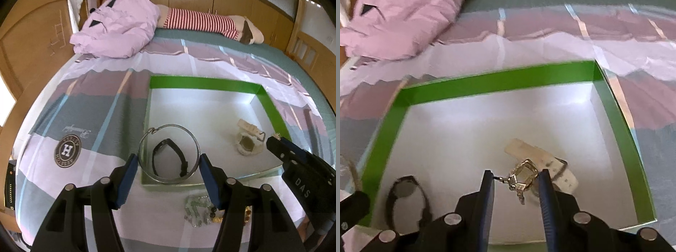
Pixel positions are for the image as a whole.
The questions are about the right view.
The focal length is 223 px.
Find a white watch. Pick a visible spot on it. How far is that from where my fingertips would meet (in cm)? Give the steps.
Where the fingertips would meet: at (520, 182), depth ≈ 12.9 cm
White watch: at (543, 162), depth ≈ 19.5 cm
Ahead = object depth - fingertip depth = 19.5 - 12.9 = 6.6 cm
Right of the fingertips ≈ 2.1 cm
Down from the fingertips ≈ 0.1 cm
Distance = √(ahead² + right² + down²) = √(6.6² + 2.1² + 0.1²) = 6.9 cm
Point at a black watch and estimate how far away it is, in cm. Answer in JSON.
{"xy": [407, 200], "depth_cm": 24.9}
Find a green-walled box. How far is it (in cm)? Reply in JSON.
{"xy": [499, 79], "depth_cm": 28.6}
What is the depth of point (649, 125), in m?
0.27
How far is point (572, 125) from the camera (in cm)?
29.2
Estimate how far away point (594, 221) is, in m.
0.07
